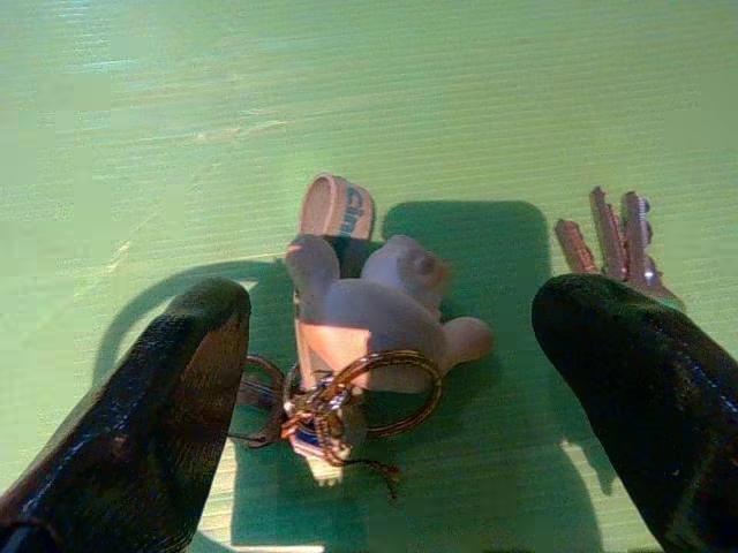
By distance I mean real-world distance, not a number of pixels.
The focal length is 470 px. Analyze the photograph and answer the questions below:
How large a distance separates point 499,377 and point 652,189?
7.4 centimetres

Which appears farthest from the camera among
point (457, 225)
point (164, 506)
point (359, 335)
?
point (457, 225)

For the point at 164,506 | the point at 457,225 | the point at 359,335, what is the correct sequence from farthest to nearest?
the point at 457,225, the point at 359,335, the point at 164,506

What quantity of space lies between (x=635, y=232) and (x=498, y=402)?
61mm

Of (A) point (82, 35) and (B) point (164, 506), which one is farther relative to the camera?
(A) point (82, 35)

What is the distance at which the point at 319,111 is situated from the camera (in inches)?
5.56

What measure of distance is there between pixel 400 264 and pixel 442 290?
0.01m

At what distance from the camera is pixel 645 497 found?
0.236 feet

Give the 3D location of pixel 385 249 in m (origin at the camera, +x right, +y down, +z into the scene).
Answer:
(0.004, -0.005, 0.107)

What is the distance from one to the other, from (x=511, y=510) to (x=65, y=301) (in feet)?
0.41

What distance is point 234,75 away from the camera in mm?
144

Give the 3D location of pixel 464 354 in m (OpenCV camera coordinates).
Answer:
(0.021, 0.018, 0.104)

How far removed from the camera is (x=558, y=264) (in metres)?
0.13

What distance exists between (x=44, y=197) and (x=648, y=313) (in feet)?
0.49

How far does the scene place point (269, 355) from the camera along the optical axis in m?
0.12

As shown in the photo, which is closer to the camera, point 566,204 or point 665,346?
point 665,346

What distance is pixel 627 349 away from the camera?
73 mm

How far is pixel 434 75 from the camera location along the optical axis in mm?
145

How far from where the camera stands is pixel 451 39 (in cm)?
14.9

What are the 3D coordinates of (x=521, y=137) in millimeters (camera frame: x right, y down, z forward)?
(46, -41, 140)

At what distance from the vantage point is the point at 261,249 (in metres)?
0.13

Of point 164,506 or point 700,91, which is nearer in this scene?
point 164,506

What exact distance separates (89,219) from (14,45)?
0.221ft
